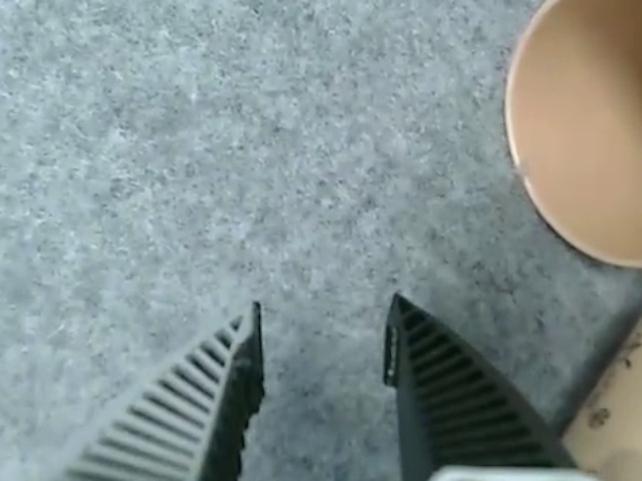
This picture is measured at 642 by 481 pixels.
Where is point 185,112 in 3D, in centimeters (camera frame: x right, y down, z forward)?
(-4.3, -4.1, 19.2)

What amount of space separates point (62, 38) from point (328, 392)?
142 mm

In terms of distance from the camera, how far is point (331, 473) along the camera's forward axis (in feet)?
0.58

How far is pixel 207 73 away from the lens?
0.638ft

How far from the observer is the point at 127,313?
7.10 inches

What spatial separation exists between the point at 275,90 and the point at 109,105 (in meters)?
0.05

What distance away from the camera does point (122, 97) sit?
0.635 feet

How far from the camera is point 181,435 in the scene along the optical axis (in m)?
0.09

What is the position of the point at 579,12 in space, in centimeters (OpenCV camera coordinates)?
(7.3, -6.5, 17.2)

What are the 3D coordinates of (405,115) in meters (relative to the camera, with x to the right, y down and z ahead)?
(0.027, -0.040, 0.193)

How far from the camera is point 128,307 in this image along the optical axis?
0.18 metres

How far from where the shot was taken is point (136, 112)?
0.19 m

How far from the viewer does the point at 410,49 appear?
19.7 cm

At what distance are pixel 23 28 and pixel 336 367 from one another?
0.491 feet

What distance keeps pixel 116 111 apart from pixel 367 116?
80mm

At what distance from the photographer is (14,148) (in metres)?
0.19

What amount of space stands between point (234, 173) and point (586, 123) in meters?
0.11
